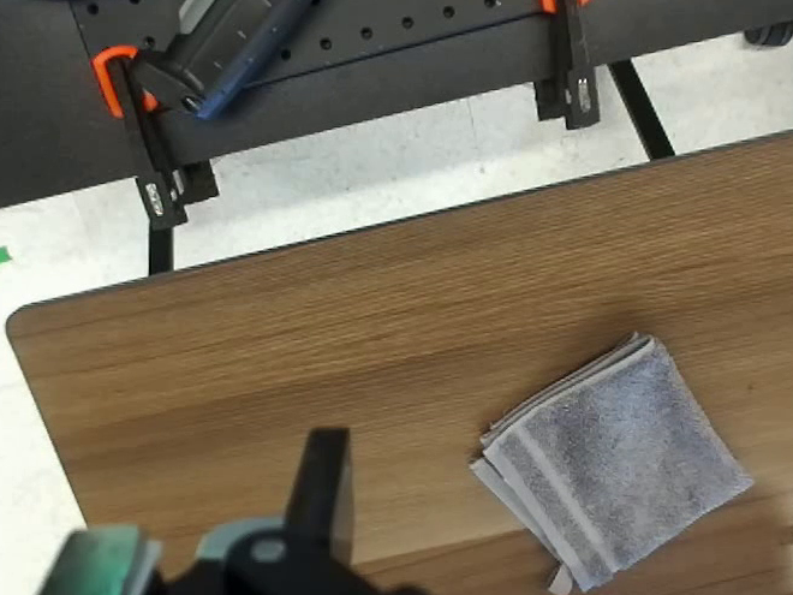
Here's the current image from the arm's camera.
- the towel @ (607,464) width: 6.9 inches
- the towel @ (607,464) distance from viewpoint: 29.3 inches
